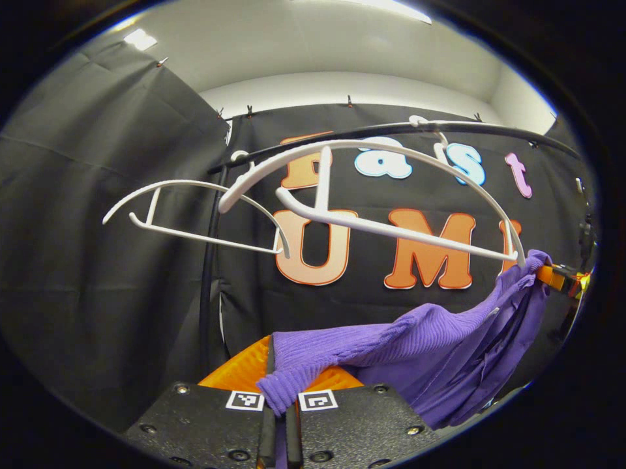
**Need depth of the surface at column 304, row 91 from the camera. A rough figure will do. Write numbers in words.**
one hundred forty-six centimetres

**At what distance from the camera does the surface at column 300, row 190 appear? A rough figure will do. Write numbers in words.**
seventy-nine centimetres

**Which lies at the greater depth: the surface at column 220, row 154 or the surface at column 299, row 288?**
the surface at column 220, row 154

